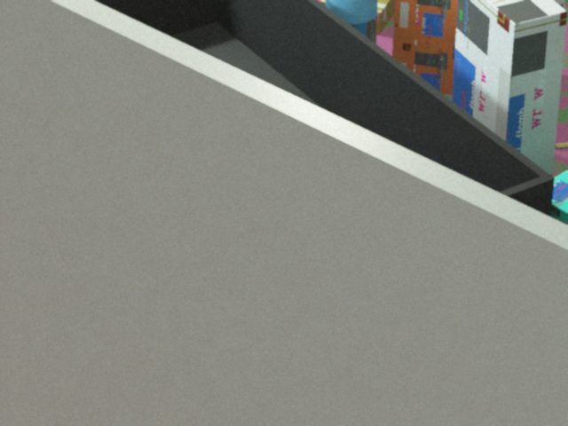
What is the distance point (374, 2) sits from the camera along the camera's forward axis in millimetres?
2175

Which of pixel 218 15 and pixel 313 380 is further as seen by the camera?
pixel 218 15

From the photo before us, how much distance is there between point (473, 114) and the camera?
2098 mm

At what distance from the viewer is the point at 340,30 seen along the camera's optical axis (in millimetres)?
2128

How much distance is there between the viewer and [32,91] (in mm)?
1492

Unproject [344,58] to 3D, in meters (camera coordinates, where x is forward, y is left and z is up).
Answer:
(2.138, -0.063, 0.160)

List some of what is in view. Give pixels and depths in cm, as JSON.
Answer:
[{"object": "box", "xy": [512, 71], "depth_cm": 200.4}]

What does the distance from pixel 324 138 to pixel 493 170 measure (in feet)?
2.268

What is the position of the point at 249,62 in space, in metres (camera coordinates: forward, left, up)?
(2.291, 0.038, 0.167)

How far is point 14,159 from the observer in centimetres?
154.6

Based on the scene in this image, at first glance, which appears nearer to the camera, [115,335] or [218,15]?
[115,335]

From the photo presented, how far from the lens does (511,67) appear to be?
2.000 m

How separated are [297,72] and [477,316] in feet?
3.274

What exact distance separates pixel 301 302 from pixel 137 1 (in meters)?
0.969

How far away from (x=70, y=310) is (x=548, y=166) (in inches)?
26.71

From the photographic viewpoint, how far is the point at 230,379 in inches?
58.13

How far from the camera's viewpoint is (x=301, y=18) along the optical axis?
7.188ft
